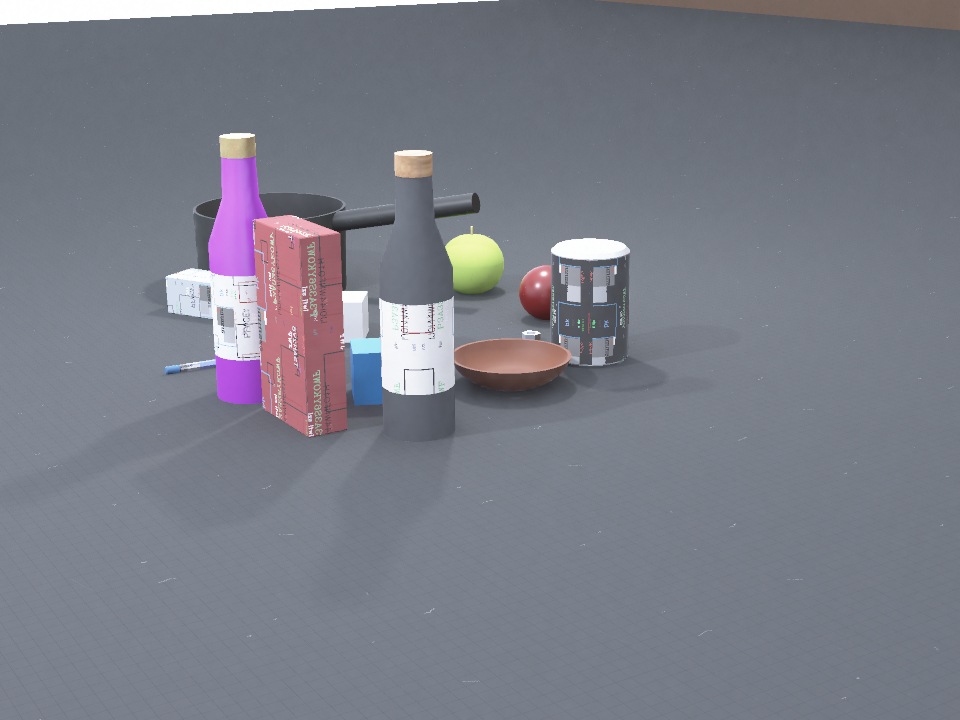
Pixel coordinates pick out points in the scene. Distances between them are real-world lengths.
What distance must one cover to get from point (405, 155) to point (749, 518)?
0.385 m

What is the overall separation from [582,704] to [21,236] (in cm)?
139.8

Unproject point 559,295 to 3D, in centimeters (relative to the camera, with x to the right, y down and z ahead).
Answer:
(7.4, -6.0, 140.7)

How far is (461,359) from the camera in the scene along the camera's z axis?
138.6cm

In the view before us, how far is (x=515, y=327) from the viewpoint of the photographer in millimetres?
1555

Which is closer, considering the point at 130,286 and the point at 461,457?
the point at 461,457

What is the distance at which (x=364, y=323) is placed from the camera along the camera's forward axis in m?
1.511

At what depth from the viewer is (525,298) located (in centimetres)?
156.0

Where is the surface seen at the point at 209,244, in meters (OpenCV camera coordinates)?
(-0.233, -0.100, 1.302)

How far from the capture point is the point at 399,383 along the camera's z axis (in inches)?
47.93

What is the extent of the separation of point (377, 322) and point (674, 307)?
1.052ft

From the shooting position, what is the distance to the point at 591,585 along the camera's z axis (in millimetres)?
968

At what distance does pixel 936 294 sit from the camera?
5.472 feet

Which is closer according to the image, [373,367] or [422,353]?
[422,353]

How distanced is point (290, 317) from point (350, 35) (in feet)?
12.776

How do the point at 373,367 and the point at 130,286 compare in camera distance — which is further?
the point at 130,286

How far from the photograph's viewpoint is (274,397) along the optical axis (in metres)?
1.285
